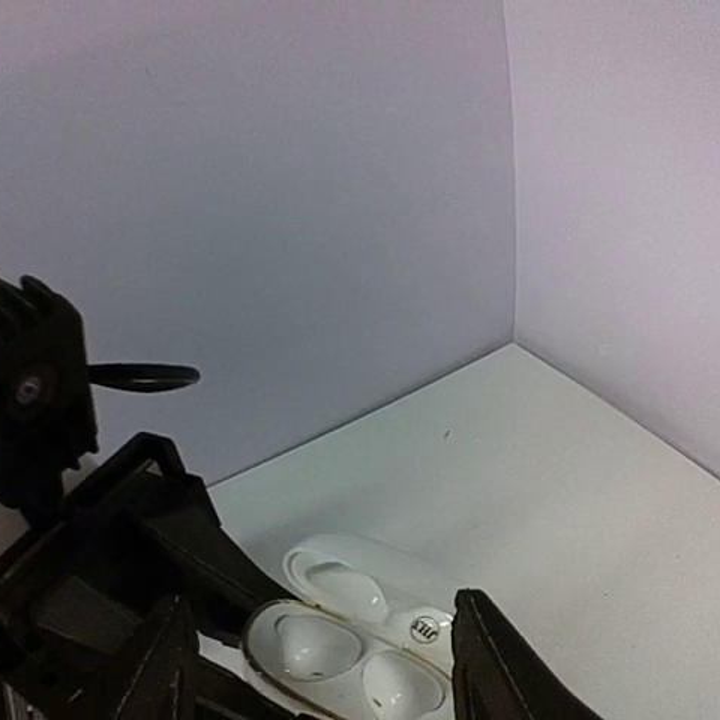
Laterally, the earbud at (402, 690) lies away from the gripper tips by 0.016 meters right.
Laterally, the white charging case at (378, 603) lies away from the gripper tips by 0.012 meters right.
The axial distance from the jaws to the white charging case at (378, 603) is 0.011 meters.
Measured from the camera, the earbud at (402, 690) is 0.092 meters away.
